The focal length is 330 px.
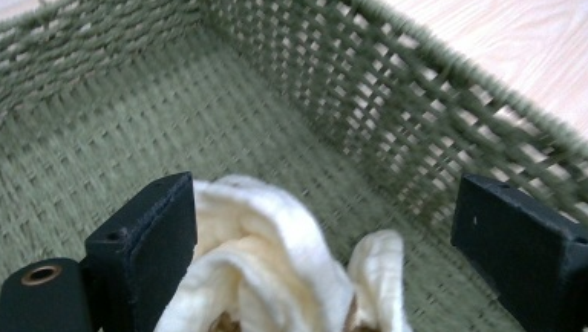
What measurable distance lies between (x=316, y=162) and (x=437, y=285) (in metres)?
0.110

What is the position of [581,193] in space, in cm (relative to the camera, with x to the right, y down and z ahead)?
(10.5, 1.0, 12.0)

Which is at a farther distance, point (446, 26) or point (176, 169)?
point (446, 26)

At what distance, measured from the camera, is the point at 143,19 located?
26.0cm

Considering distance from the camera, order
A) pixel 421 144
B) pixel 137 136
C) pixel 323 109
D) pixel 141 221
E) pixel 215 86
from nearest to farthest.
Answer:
1. pixel 141 221
2. pixel 421 144
3. pixel 323 109
4. pixel 137 136
5. pixel 215 86

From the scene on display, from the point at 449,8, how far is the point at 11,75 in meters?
0.377

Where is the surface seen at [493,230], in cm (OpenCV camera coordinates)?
(5.0, 1.6, 8.1)

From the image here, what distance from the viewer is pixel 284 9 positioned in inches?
7.76

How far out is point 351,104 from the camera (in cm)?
19.8

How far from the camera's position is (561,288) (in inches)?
2.54

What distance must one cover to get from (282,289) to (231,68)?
0.190 meters

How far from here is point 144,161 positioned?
9.30 inches

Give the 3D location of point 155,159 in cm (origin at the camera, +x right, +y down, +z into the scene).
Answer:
(-9.9, -0.4, 23.7)

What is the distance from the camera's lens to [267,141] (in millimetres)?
245

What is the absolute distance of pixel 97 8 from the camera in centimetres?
23.3

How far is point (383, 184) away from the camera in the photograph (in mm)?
221

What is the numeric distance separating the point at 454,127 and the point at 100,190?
0.725 feet

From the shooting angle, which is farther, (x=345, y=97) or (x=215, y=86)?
(x=215, y=86)

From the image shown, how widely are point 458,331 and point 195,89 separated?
24.7 centimetres

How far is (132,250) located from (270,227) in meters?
0.094

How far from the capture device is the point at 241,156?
23.9cm

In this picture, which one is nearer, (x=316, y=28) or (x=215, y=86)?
(x=316, y=28)

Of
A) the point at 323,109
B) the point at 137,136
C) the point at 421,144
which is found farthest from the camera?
the point at 137,136
